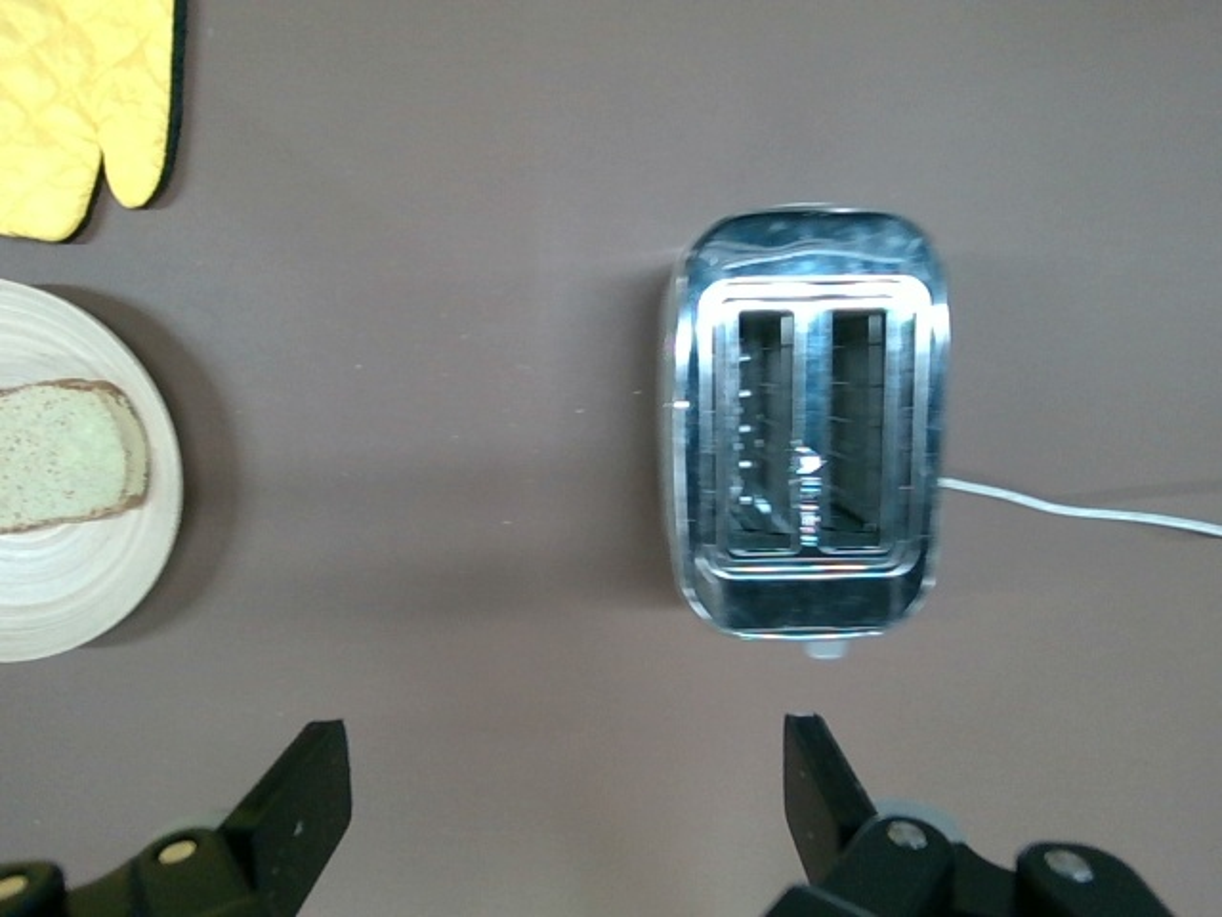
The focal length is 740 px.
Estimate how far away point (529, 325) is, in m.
0.586
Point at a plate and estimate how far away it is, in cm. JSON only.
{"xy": [73, 577], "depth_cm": 59.8}
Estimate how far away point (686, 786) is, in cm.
63.6
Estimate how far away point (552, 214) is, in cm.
57.5
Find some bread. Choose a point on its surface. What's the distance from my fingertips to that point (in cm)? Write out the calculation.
Where the fingertips would meet: at (567, 730), depth ≈ 16.4 cm
Bread: at (73, 444), depth ≈ 55.9 cm
Ahead = object depth - fingertip depth = 55.9 - 16.4 = 39.5 cm
Right of the fingertips ≈ -40.3 cm
Down from the fingertips ≈ -7.3 cm
Straight-line distance = √(ahead² + right² + down²) = √(39.5² + (-40.3)² + (-7.3)²) = 56.9 cm
